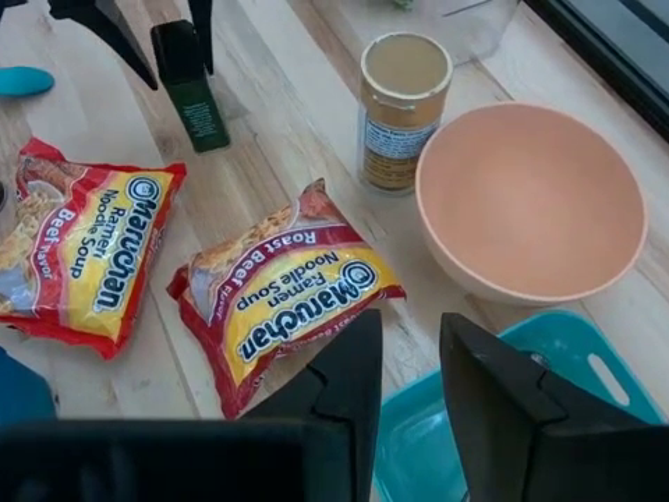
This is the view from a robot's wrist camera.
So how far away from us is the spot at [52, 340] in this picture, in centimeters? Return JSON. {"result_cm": 32.5}
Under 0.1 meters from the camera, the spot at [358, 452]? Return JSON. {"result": true}
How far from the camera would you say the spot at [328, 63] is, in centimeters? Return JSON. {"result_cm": 43.5}
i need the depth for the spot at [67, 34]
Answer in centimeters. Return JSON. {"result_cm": 45.8}
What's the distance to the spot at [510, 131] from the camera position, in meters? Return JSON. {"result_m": 0.323}
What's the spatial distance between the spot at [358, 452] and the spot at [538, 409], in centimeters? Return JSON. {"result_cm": 2.6}
